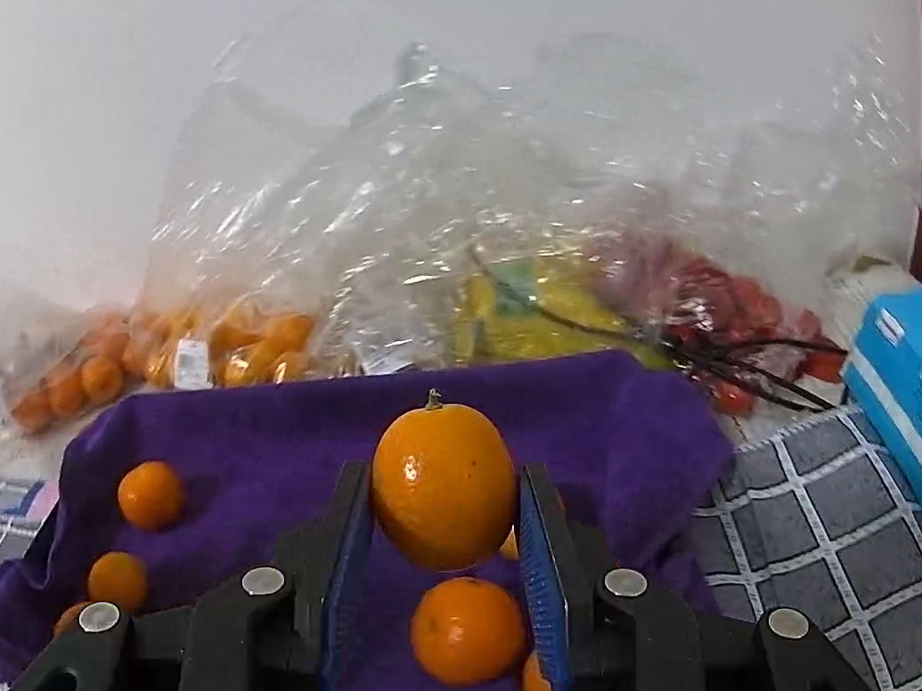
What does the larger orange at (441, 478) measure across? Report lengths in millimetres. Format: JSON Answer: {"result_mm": 30}
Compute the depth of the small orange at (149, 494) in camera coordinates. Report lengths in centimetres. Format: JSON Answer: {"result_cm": 26.6}
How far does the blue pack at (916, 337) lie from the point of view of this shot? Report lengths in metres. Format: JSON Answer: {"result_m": 0.181}
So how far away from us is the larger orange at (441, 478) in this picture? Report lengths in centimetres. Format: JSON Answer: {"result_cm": 10.4}
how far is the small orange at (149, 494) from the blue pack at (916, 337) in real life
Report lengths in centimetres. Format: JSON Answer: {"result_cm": 39.9}
